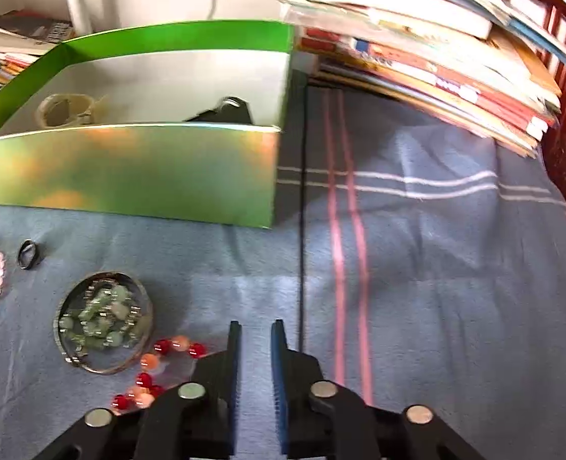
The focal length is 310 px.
Quick one: depth of the spot at (x=295, y=93) in cm? No need to be exact. Say it as you would aloud.
Answer: Twenty-nine centimetres
Quick one: depth of the spot at (x=83, y=302) in cm? No need to be exact. Say it as you would aloud.
Answer: Fifteen centimetres
Quick one: depth of the spot at (x=307, y=202) in cm? No need to be exact. Say it as you would aloud.
Answer: Twenty-one centimetres
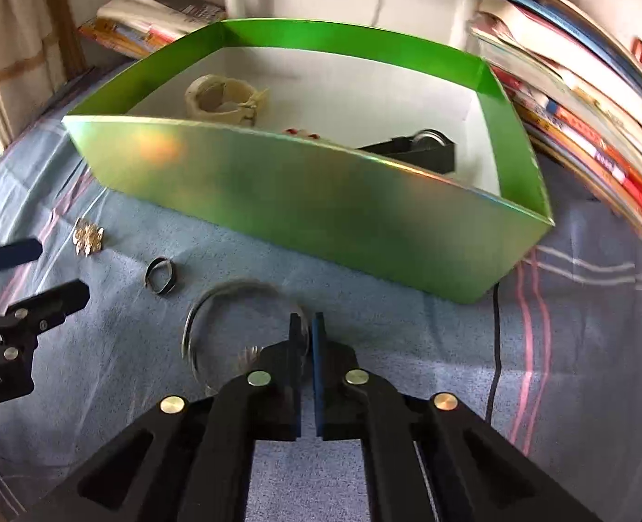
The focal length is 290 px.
Quick one: depth of the spot at (x=383, y=464) in cm? No need to be exact. Say it as you would aloud.
Answer: Five centimetres
Quick one: depth of the spot at (x=246, y=354) in cm? No need to be exact. Say it as you would aloud.
Answer: Twelve centimetres
Quick one: depth of the spot at (x=249, y=241) in cm? No need to be exact. Say it as you would aloud.
Answer: Sixteen centimetres
